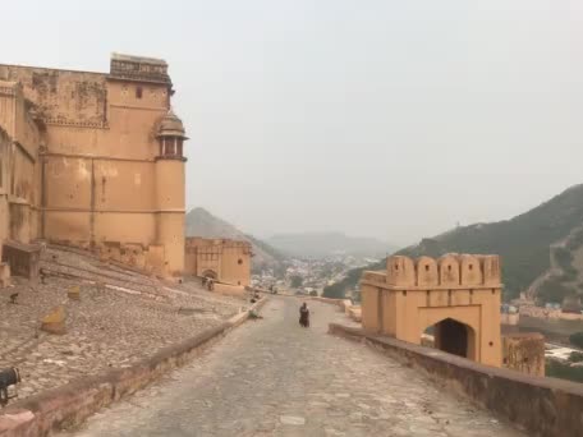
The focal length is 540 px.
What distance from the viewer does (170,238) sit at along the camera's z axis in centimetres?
2930

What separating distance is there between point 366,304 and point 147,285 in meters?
11.0

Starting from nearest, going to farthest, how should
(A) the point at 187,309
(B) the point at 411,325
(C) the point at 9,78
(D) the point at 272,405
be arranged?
1. (D) the point at 272,405
2. (B) the point at 411,325
3. (A) the point at 187,309
4. (C) the point at 9,78

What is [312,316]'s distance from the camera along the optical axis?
2523cm

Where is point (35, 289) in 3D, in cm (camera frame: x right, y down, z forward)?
(-625, 173, 1281)

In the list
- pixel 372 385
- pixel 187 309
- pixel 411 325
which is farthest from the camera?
pixel 187 309

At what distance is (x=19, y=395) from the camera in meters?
5.03

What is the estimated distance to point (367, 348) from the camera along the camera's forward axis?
11625mm

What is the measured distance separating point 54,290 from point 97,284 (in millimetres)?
2729

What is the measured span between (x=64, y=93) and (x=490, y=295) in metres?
24.2

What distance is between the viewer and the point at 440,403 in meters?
6.25

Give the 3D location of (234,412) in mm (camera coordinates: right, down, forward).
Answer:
(-586, 1988, 5500)

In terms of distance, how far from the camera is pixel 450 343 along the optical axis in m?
16.1

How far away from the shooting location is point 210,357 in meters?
9.68

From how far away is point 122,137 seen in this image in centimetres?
2942

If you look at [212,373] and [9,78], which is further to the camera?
[9,78]

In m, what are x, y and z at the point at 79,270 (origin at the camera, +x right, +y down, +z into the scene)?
(-7.70, 1.88, 19.20)

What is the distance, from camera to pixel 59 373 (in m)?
6.18

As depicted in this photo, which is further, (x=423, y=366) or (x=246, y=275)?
(x=246, y=275)

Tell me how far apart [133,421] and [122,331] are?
5296 millimetres

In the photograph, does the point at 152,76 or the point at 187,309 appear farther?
the point at 152,76

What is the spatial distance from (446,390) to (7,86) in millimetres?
20103

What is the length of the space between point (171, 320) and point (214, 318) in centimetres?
273
